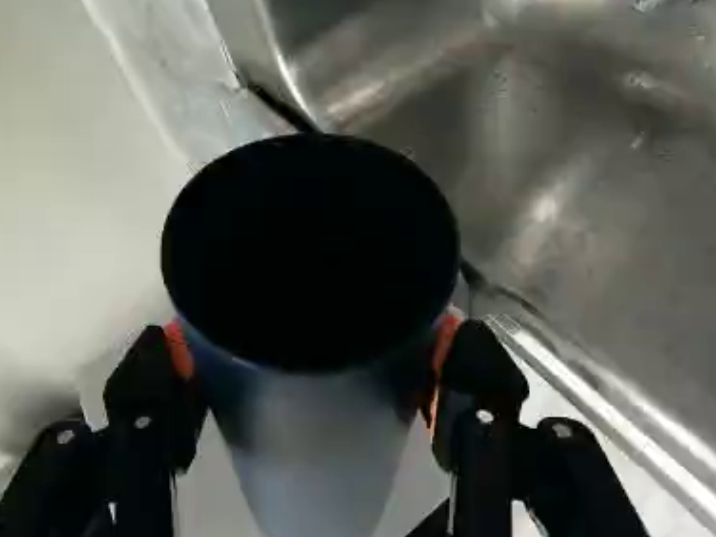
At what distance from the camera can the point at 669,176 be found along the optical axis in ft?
0.923

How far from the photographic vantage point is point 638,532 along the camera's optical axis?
10.8 cm

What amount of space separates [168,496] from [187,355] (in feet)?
0.156

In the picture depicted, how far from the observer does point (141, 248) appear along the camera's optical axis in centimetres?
54.8

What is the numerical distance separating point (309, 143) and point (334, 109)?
22.5 cm

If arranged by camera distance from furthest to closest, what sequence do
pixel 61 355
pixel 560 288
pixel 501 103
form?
pixel 61 355 → pixel 501 103 → pixel 560 288

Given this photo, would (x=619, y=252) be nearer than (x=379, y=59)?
Yes

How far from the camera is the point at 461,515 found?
10.9cm

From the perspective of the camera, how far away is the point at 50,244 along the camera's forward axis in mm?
470

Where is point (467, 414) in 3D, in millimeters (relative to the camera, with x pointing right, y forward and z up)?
(29, 131, -39)

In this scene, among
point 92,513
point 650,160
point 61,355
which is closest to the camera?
point 92,513

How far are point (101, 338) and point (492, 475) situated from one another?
614 mm

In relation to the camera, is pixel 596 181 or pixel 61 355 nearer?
pixel 596 181

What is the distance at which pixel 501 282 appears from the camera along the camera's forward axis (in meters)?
0.264

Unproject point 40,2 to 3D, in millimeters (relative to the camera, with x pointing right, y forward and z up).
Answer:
(-264, 333, 221)

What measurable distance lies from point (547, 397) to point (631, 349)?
7.5cm

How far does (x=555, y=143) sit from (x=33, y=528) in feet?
1.064

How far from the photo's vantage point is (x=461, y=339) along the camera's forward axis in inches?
5.21

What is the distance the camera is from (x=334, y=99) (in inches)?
13.75

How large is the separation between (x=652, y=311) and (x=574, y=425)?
141mm

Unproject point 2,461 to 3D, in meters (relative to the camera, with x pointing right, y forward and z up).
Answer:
(-0.511, 0.628, -0.279)

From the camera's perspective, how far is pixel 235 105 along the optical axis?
43.1cm

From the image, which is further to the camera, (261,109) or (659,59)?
(261,109)
